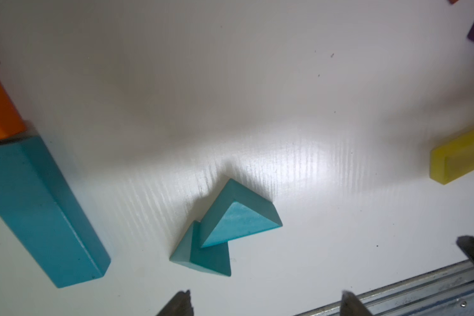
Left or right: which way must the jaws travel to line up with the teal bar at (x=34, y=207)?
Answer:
left
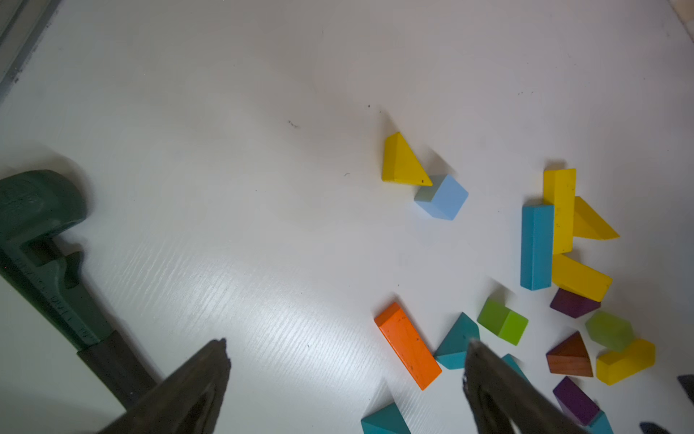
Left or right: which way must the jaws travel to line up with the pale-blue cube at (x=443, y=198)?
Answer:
right
